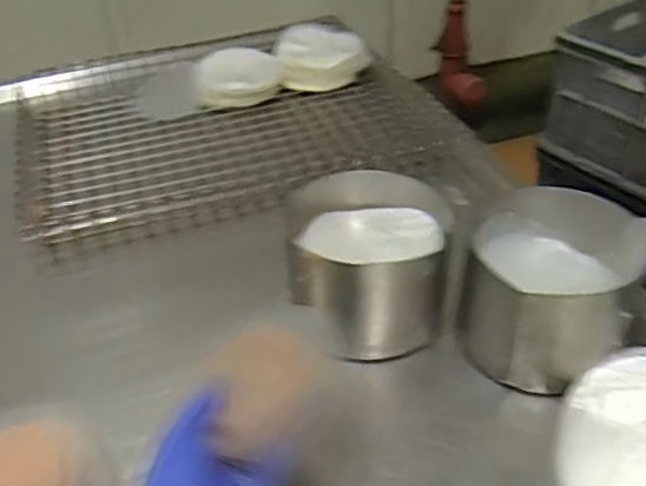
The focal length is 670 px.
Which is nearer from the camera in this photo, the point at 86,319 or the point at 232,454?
the point at 232,454

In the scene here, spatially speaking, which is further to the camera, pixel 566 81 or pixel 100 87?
pixel 566 81

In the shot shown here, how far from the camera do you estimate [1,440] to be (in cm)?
50.5

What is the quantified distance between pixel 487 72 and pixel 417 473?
6.997 feet

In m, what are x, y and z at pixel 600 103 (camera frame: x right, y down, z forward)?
(0.529, -0.266, 1.285)

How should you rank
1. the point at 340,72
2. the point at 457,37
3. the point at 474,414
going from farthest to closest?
the point at 457,37, the point at 340,72, the point at 474,414

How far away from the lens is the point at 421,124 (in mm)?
907

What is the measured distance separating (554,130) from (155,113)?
2.728 ft

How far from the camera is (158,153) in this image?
34.95 inches

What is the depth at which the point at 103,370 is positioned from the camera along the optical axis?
612 mm

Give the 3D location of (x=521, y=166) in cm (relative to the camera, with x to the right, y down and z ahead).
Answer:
(45.9, -17.6, 155.7)

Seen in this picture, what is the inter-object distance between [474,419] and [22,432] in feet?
1.148

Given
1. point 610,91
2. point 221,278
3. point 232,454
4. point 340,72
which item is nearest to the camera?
point 232,454

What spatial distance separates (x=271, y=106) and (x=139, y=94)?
213 mm

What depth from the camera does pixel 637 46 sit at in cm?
136.0

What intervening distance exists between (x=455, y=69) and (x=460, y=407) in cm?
203.2

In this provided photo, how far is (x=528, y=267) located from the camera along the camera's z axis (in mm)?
625

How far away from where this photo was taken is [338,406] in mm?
546

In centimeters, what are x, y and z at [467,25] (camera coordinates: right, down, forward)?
(48.8, -73.6, 228.2)

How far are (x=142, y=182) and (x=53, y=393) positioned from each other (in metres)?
0.302

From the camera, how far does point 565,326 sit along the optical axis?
0.504 metres

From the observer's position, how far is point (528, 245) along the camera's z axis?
0.625 meters
